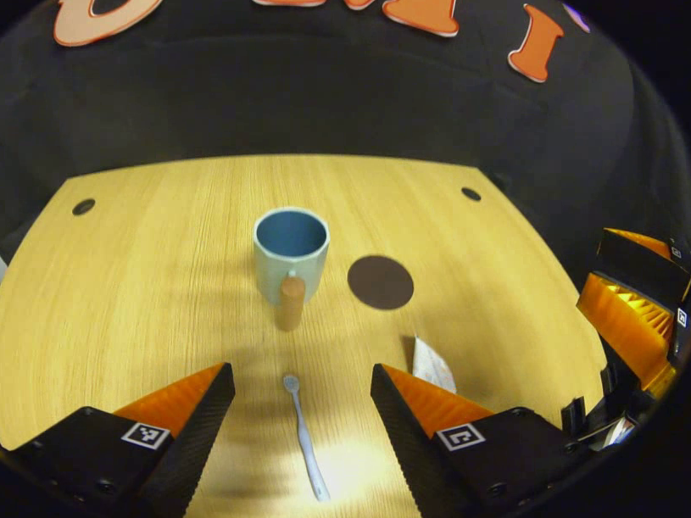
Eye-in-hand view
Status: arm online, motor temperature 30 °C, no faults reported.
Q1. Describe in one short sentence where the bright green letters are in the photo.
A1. The letters at the top of the photo are orange, not bright green.

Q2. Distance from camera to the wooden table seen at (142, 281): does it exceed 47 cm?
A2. Nope

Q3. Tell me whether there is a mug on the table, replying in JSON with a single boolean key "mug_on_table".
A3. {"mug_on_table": true}

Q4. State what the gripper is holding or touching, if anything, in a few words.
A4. Nothing, it's empty

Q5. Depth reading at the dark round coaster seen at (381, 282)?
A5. Approx. 34.6 cm

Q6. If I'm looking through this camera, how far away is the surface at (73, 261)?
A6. Approx. 24.8 cm

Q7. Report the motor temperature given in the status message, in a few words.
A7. 30 °C

